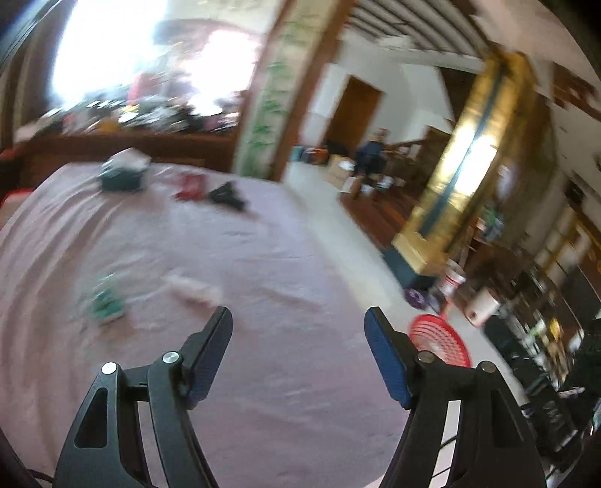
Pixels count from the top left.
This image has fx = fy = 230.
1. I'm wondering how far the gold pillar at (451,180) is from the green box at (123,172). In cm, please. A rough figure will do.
211 centimetres.
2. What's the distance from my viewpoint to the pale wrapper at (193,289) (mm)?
331 millimetres.
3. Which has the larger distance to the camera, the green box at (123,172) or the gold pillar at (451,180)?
The gold pillar.
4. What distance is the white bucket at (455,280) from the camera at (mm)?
1901 millimetres.
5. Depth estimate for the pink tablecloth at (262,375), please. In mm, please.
284 millimetres.
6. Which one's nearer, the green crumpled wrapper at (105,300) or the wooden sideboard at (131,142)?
The green crumpled wrapper.
